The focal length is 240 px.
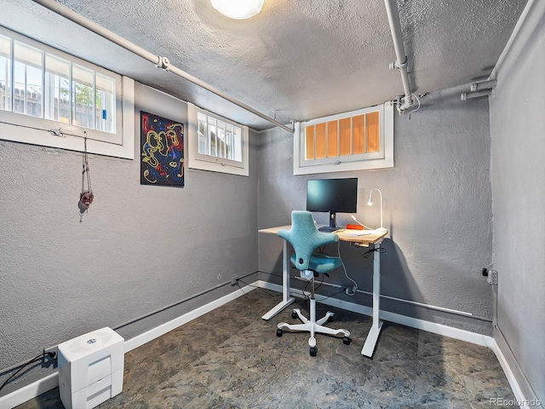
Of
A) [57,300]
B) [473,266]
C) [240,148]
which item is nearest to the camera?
[57,300]

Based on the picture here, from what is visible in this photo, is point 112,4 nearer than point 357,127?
Yes

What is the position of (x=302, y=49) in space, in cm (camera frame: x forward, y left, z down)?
(166, -21, -108)

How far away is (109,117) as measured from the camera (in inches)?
78.8

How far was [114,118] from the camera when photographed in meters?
2.00

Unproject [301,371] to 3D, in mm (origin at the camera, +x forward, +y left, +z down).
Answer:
(1793, -215, 1255)

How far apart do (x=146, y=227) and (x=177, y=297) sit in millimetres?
817

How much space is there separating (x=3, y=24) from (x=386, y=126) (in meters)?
3.04

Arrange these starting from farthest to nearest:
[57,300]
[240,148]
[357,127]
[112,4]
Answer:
[240,148]
[357,127]
[57,300]
[112,4]

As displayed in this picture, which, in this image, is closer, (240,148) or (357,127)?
(357,127)

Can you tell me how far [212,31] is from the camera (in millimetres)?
1489

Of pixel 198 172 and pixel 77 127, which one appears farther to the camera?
pixel 198 172

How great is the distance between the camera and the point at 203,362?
6.21 feet

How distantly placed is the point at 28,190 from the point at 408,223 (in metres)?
3.15

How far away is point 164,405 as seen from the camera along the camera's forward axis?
1.49 metres

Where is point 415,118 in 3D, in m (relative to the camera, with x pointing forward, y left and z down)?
(2.40, -1.45, -0.87)

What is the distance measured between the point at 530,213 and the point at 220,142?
285 centimetres

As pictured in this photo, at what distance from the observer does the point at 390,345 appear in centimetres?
210

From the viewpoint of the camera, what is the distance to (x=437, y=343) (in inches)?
83.5

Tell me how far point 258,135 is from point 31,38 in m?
2.42

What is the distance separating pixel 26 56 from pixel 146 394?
2390 millimetres

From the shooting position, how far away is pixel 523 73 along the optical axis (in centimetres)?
144

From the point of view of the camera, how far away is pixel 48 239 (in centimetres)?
165
